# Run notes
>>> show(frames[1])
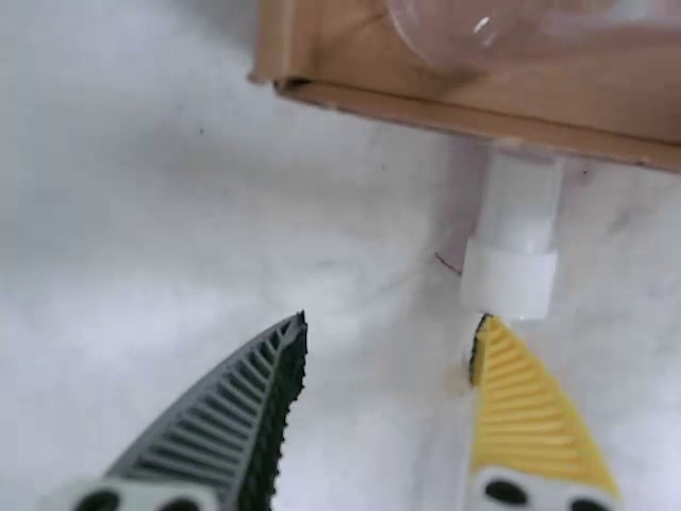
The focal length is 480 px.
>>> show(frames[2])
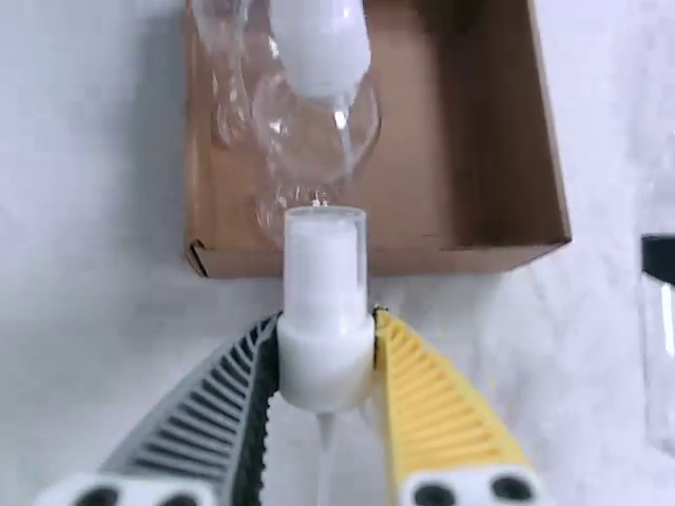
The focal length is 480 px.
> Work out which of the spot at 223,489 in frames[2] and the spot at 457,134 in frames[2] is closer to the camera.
the spot at 223,489 in frames[2]
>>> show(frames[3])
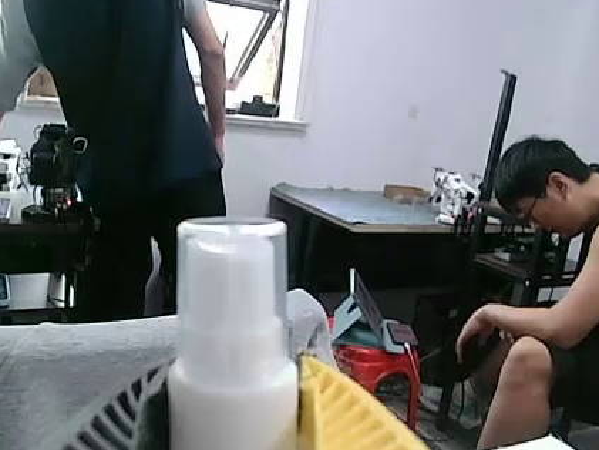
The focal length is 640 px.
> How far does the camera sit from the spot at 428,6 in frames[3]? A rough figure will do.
274 centimeters
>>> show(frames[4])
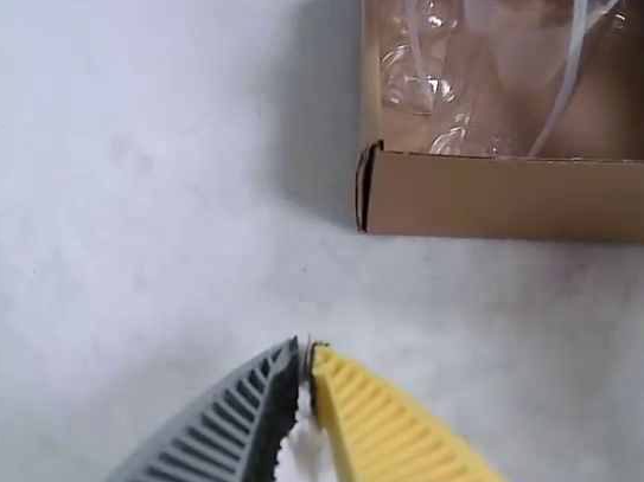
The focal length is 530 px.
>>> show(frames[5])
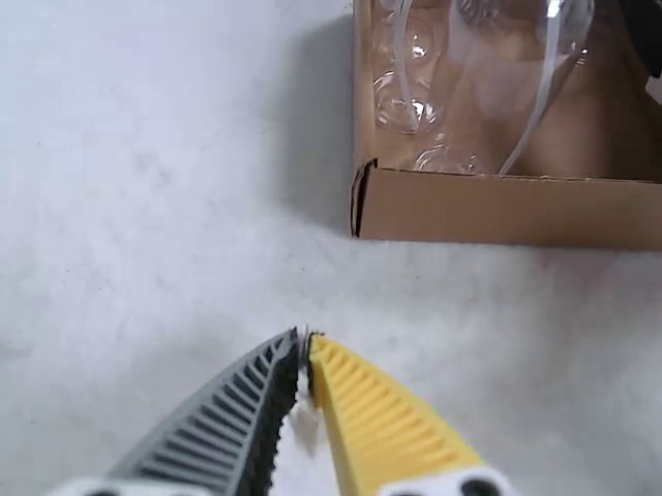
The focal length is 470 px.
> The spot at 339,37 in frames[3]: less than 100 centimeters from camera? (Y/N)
N
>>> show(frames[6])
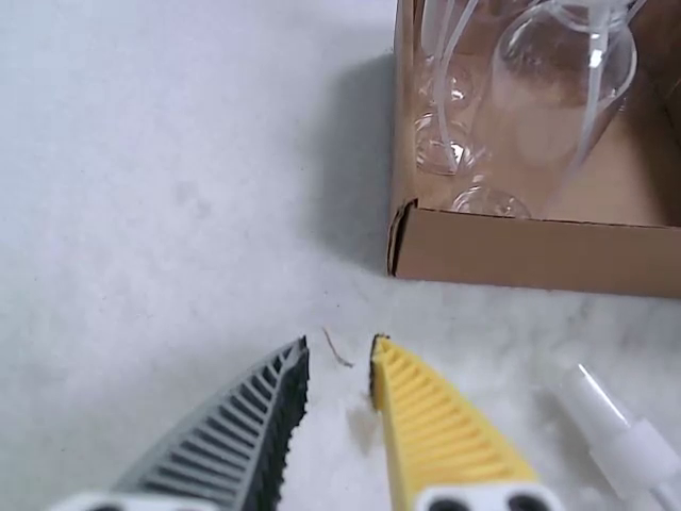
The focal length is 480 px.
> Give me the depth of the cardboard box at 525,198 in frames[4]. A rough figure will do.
18 centimeters
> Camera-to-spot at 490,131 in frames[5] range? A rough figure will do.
23 centimeters
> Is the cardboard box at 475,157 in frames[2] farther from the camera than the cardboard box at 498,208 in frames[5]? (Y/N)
Y
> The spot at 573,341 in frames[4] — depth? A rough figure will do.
18 centimeters
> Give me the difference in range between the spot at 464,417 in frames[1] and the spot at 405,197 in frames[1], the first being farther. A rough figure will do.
2 centimeters
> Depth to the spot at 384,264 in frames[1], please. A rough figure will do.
15 centimeters
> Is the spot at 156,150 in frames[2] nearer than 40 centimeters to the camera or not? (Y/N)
Y
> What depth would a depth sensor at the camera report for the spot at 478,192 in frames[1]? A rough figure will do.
14 centimeters
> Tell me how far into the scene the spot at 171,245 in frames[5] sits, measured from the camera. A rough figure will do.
20 centimeters
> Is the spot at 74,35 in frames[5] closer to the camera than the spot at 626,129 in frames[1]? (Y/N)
N
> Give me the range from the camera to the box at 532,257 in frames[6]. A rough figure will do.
19 centimeters
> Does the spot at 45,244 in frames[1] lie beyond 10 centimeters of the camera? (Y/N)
Y
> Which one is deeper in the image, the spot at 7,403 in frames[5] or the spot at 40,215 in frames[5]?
the spot at 40,215 in frames[5]
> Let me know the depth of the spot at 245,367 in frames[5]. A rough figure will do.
11 centimeters
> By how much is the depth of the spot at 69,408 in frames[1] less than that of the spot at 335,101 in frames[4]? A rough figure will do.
6 centimeters
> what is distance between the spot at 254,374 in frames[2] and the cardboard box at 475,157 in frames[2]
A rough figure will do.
21 centimeters
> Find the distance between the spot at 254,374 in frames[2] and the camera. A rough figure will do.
10 centimeters
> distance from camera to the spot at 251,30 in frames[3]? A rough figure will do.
248 centimeters
